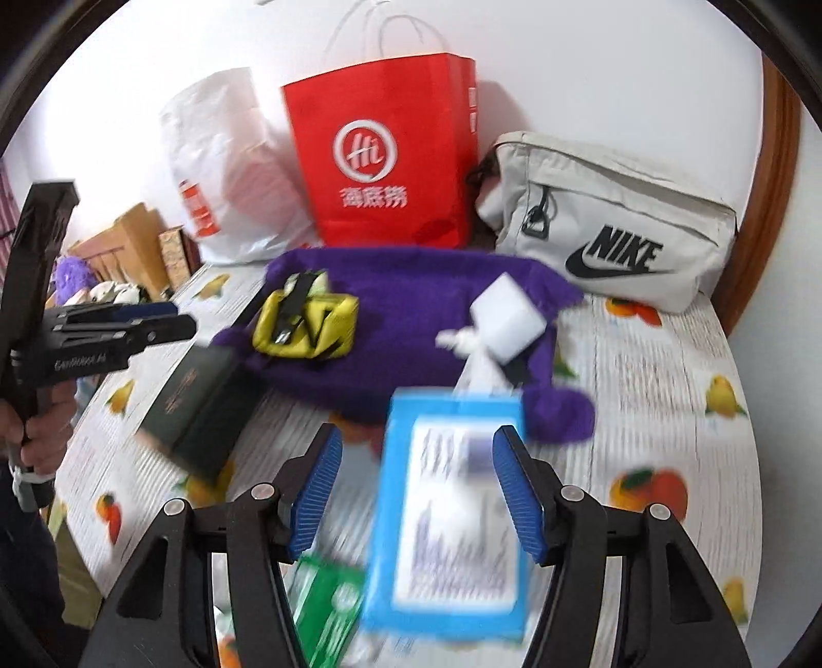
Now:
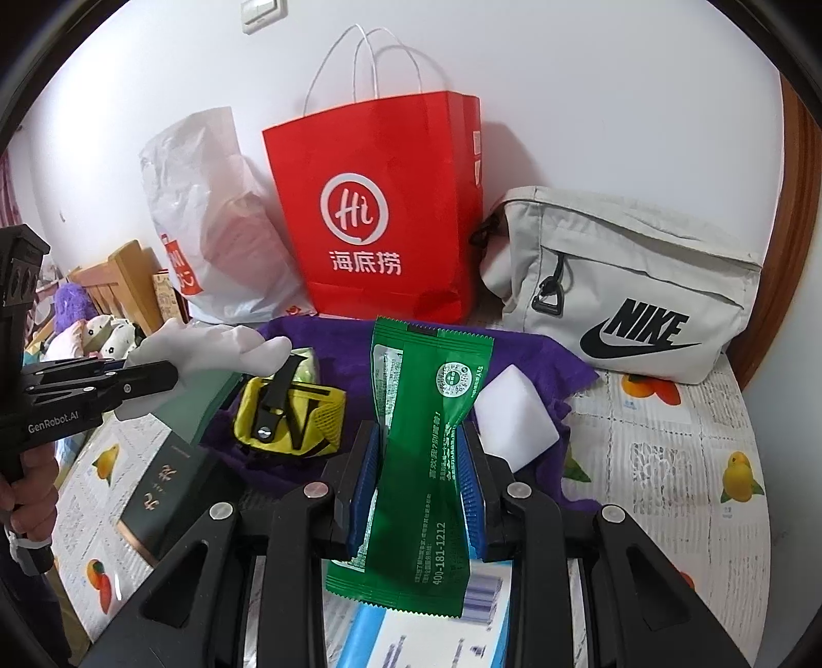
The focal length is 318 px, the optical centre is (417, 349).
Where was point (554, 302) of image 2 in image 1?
[540, 227]
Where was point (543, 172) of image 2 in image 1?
[532, 123]
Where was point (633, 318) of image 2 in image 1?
[611, 243]
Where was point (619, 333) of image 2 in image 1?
[600, 255]
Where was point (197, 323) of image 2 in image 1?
[211, 266]
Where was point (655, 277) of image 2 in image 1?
[631, 208]
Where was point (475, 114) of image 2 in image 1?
[471, 73]
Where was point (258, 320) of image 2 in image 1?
[271, 256]
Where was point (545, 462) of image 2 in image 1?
[536, 356]
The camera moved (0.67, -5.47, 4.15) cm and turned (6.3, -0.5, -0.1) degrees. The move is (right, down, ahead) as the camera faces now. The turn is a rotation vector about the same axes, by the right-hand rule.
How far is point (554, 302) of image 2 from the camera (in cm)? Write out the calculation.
In image 1: (540, 227)
Lens distortion: too large to triangulate
Estimated depth ≈ 29.7 cm
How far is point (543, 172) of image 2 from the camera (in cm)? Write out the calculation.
In image 1: (532, 123)
Lens distortion: too large to triangulate
Estimated depth ≈ 33.3 cm
